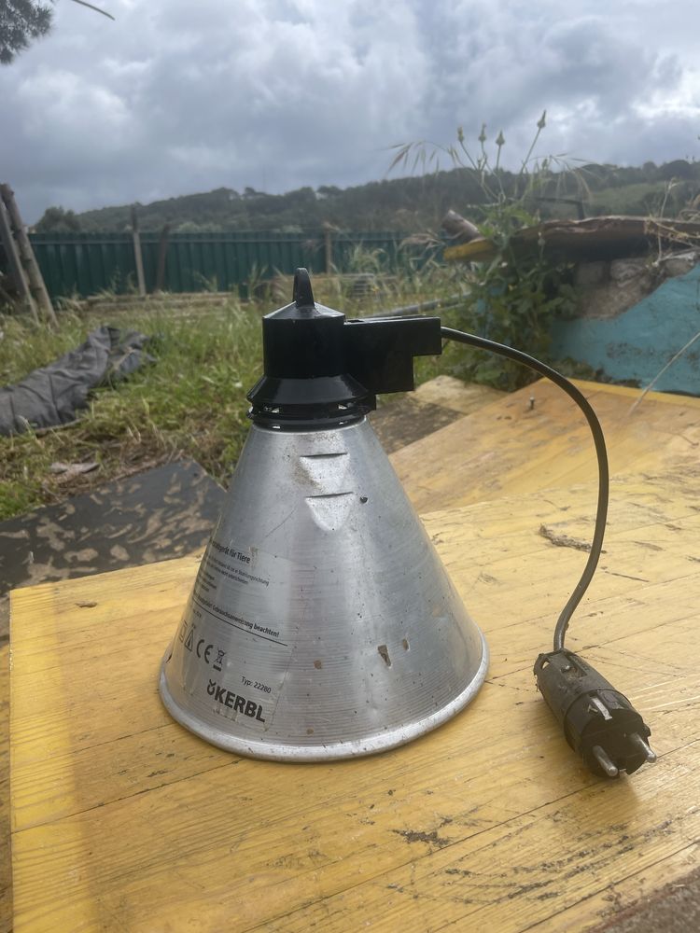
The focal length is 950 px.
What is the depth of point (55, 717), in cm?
56.7
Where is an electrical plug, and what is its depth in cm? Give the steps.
Pixel: (593, 715)
Edge pixels: (543, 654), (637, 769)
Size in the image = sqrt((637 - 543)^2 + (769 - 654)^2) = 149 px
Actual size ≈ 7.7 cm
Distance from the camera = focal length * actual size / size in the image = 950 * 7.7 / 149 = 49.1 cm
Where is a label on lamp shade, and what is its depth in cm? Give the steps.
Pixel: (237, 634)
Edge pixels: (228, 718), (248, 547)
Size in the image = sqrt((248 - 228)^2 + (718 - 547)^2) = 172 px
Actual size ≈ 9.6 cm
Distance from the camera = focal length * actual size / size in the image = 950 * 9.6 / 172 = 53.0 cm
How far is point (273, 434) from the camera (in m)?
0.528
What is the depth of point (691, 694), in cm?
56.2
